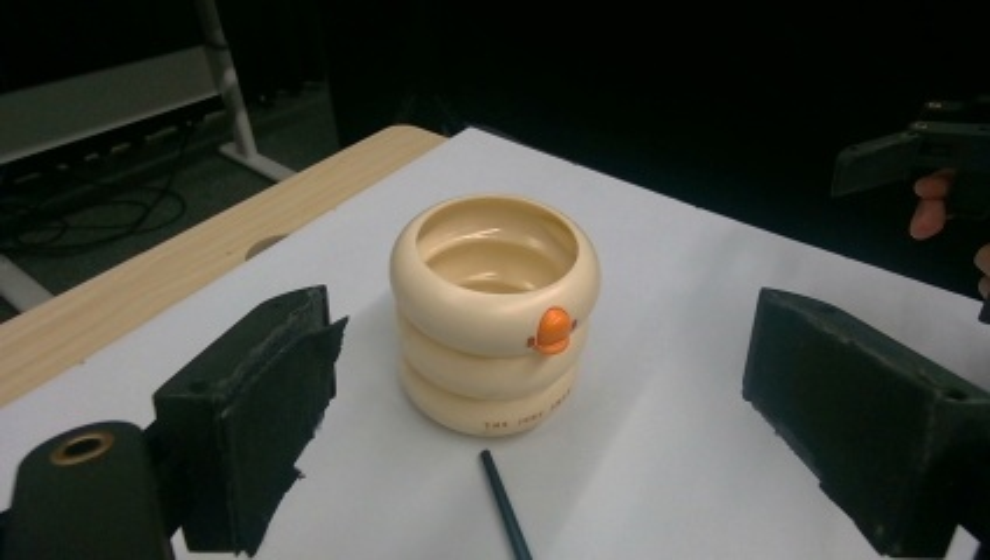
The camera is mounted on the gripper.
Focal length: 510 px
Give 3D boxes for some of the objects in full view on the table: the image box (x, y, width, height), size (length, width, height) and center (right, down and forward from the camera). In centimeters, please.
cream ceramic cup: [390, 194, 210, 242], [9.5, 9.1, 9.9], [-0.4, 2.2, 26.9] cm

